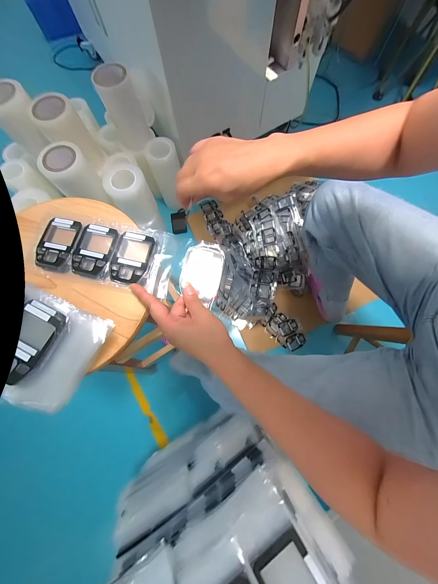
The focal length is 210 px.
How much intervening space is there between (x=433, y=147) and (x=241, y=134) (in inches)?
33.71

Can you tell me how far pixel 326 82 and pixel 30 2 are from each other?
196.0cm

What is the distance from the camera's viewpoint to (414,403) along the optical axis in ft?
0.98

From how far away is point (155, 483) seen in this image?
434 mm

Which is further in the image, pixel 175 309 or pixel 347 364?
pixel 347 364

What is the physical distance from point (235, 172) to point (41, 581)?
1.64m

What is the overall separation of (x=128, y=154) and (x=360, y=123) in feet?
2.61

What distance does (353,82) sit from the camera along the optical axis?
1.19m

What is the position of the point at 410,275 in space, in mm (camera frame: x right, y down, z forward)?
(363, -31, 398)

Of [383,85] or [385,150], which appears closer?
[385,150]

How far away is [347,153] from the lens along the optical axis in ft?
0.90

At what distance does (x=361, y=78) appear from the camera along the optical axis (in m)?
1.18

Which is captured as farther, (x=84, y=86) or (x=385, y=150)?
(x=84, y=86)

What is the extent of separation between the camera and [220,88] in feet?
2.31

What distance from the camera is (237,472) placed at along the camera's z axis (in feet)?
1.18

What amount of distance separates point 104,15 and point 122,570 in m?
1.56

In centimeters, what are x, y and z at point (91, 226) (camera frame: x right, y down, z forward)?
(-19.9, -10.2, 32.8)

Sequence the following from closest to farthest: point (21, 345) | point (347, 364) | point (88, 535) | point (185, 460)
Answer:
point (21, 345), point (347, 364), point (185, 460), point (88, 535)

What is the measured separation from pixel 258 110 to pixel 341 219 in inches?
25.44

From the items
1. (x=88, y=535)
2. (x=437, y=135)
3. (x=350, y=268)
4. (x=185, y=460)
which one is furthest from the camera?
(x=88, y=535)

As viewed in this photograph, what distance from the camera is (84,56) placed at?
1332mm

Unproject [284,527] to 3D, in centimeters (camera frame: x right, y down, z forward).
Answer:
(7.4, 26.4, 23.5)

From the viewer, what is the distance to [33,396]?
0.23 m
